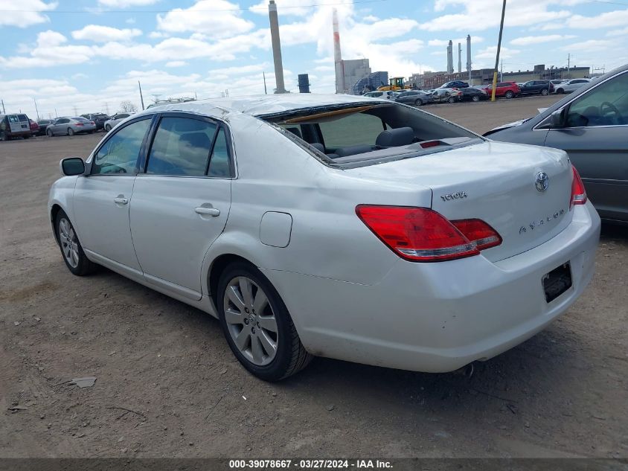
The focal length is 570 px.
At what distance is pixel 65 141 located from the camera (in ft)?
110

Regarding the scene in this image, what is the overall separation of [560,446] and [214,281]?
2.04 m

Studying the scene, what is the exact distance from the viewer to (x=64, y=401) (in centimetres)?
320

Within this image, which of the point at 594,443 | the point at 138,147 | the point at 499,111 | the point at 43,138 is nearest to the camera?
the point at 594,443

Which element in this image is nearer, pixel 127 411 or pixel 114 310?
pixel 127 411

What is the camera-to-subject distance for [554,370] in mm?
3126

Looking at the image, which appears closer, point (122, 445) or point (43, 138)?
point (122, 445)

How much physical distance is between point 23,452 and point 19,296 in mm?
2612

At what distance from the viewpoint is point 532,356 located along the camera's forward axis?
3.29m

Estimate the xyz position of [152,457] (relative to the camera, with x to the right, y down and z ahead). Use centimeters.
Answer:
(-76, 104, 265)

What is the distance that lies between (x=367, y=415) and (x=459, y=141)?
179cm

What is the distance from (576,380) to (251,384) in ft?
5.81

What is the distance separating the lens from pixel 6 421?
303 cm

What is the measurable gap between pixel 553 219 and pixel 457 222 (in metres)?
0.78

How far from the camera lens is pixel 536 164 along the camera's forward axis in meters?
2.87

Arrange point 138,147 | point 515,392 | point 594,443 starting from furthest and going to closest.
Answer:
point 138,147, point 515,392, point 594,443

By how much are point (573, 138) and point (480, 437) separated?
11.6ft

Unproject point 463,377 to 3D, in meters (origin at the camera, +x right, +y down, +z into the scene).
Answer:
(0.82, 0.78, 3.11)

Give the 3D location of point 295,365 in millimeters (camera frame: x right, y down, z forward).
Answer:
(-98, 698, 3033)

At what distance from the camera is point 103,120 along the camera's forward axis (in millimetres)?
44604

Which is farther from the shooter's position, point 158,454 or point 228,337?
point 228,337

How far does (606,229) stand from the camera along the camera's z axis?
5764mm

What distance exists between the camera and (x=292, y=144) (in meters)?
2.98
